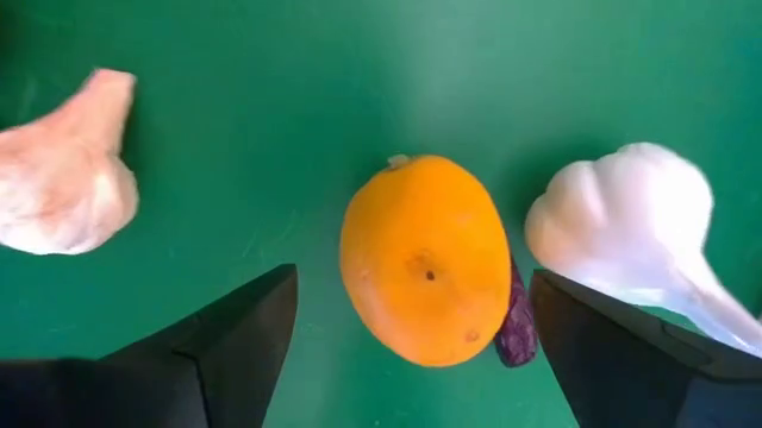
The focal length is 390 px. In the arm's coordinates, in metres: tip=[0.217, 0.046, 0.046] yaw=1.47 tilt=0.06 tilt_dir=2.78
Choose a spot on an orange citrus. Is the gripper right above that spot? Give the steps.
Orange citrus: at (425, 258)
Where the gripper would land: (421, 280)
Gap right in the image: about -0.001 m
Gap up in the image: about 0.012 m
Image right, in the arm's axes = (cos(yaw), sin(yaw)) = (cos(1.47), sin(1.47)) = (0.101, 0.995)
Image up, in the arm's axes = (-sin(yaw), cos(yaw)) = (-0.995, 0.101)
Move = gap right * image right + gap up * image up = -0.001 * (0.101, 0.995) + 0.012 * (-0.995, 0.101) = (-0.012, 0.000) m
Goal = tip + move = (0.217, 0.046) + (-0.012, 0.000) = (0.205, 0.046) m
Length of the move = sqrt((-0.012)^2 + 0.000^2) = 0.012 m
Lined up (within 0.02 m)? 0.012 < 0.02, so yes
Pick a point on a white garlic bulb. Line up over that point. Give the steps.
White garlic bulb: at (631, 226)
Where the gripper would land: (421, 280)
Gap right in the image: about 0.064 m
Gap up in the image: about 0.014 m
Image right, in the arm's axes = (cos(yaw), sin(yaw)) = (cos(1.47), sin(1.47)) = (0.101, 0.995)
Image up, in the arm's axes = (-sin(yaw), cos(yaw)) = (-0.995, 0.101)
Move = gap right * image right + gap up * image up = 0.064 * (0.101, 0.995) + 0.014 * (-0.995, 0.101) = (-0.007, 0.065) m
Goal = tip + move = (0.217, 0.046) + (-0.007, 0.065) = (0.210, 0.111) m
Length of the move = sqrt((-0.007)^2 + 0.065^2) = 0.065 m
Already lined up (within 0.02 m)? 0.065 >= 0.02, so no
